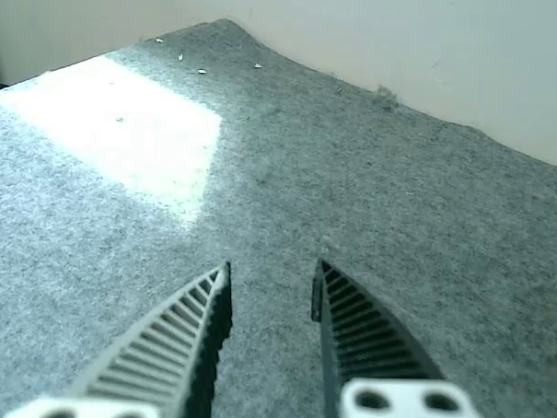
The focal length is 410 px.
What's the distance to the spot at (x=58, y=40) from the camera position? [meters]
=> Approximately 0.98 meters.
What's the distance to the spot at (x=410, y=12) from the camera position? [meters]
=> Approximately 0.46 meters.
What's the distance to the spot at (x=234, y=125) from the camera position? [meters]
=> Approximately 0.43 meters.
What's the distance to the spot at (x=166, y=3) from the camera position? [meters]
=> Approximately 0.69 meters.
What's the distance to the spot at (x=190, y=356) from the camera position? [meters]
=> Approximately 0.09 meters.
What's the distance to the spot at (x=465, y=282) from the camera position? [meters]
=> Approximately 0.30 meters.
